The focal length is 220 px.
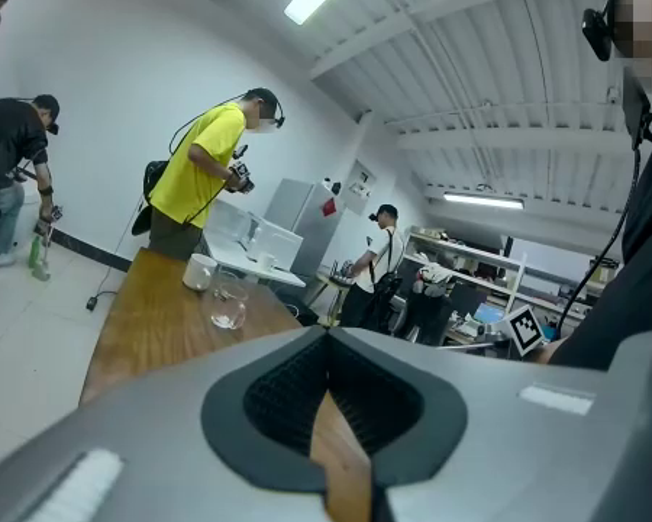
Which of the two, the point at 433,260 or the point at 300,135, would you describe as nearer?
the point at 300,135

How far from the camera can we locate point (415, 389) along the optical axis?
0.250 ft

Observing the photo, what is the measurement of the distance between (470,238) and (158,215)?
201.76 inches

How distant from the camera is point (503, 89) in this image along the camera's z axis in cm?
121.5

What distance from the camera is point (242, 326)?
0.62 metres

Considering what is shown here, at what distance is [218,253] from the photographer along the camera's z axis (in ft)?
3.67

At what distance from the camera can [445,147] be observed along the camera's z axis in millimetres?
2203

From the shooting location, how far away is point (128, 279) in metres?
0.48

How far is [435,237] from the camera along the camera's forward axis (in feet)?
11.05

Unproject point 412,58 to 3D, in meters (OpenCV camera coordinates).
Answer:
(0.814, -1.795, 1.380)

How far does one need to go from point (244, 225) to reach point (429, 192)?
3.54 m

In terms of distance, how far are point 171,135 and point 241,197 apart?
0.87 metres

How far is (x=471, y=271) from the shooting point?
3.23m

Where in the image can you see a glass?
[226, 311]

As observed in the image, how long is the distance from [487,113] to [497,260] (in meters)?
2.08

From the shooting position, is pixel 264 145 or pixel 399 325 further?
pixel 399 325

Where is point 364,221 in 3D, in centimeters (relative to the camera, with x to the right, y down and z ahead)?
(51.6, -52.5, 285.9)

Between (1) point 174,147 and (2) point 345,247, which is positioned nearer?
(1) point 174,147
